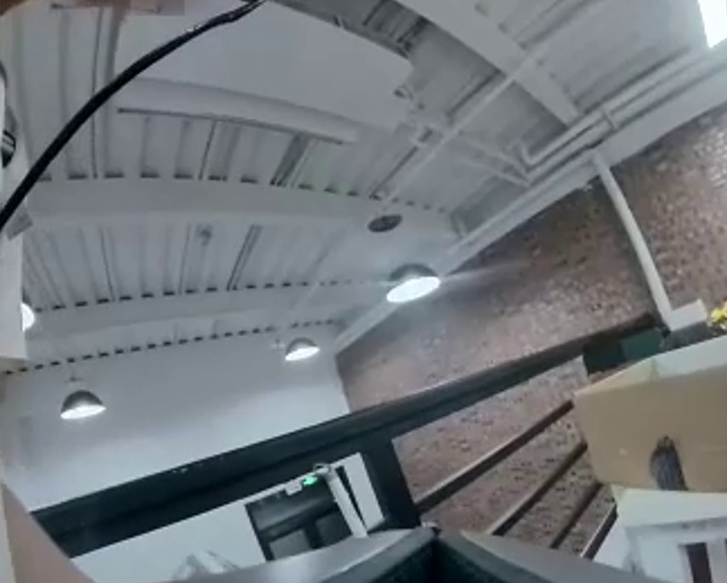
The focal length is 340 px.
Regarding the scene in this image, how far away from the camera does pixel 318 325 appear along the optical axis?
5883 millimetres

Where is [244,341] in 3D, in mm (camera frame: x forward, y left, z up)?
(5440, 1915, -738)

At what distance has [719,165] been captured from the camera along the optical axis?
172.7 cm

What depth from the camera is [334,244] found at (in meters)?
3.878

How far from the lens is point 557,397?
9.050 feet

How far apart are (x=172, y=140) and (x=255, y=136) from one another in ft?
1.752

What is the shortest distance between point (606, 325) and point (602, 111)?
177.3cm

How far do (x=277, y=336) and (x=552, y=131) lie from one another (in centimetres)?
473.6

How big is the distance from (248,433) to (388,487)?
498.5cm

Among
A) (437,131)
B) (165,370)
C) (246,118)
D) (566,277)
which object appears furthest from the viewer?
(165,370)

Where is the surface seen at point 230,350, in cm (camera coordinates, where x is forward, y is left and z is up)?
(528.0, 209.0, -85.0)

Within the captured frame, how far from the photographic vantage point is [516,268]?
3268mm

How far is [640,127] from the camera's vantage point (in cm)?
221.2

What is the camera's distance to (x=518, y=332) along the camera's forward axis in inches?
126.77

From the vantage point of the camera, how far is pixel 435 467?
13.254 feet

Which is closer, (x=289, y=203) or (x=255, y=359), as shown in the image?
(x=289, y=203)

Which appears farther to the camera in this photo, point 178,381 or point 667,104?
point 178,381

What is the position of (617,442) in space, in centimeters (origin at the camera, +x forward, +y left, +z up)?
(29.2, -28.8, -16.4)

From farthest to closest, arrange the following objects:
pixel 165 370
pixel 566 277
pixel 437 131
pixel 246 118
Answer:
1. pixel 165 370
2. pixel 566 277
3. pixel 437 131
4. pixel 246 118

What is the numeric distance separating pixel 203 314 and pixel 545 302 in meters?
3.746

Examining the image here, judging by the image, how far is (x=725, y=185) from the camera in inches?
66.49

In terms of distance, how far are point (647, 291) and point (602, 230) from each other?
670 mm

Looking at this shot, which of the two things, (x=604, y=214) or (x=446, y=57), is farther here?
(x=604, y=214)
